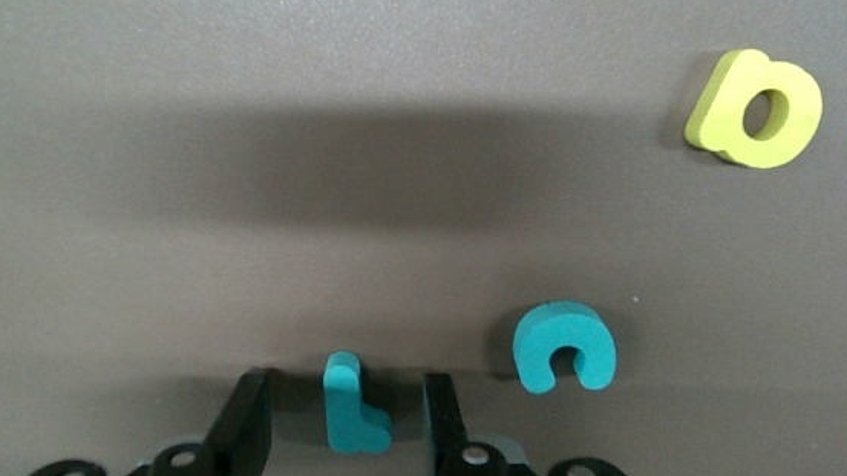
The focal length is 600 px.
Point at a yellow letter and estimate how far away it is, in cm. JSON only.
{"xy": [746, 72], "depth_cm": 13.4}
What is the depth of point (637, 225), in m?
0.15
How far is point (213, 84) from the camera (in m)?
0.14
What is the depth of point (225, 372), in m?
0.16
